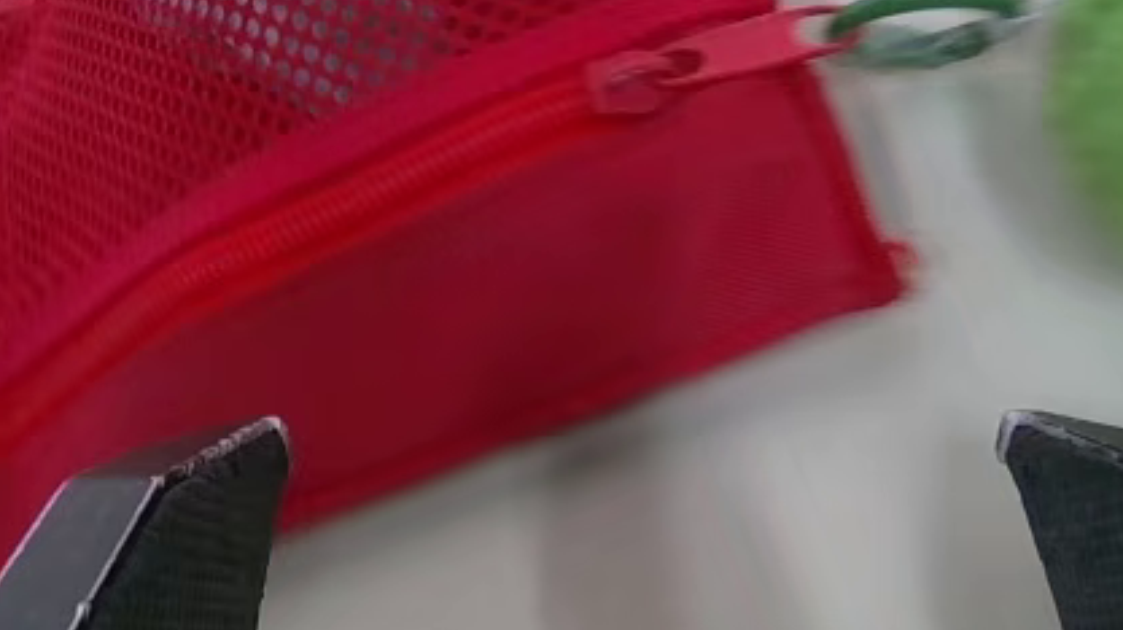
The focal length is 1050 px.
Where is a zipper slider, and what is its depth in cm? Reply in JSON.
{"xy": [636, 82], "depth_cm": 11.8}
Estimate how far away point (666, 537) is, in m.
0.123
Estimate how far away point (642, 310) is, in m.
0.121
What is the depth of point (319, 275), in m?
0.131
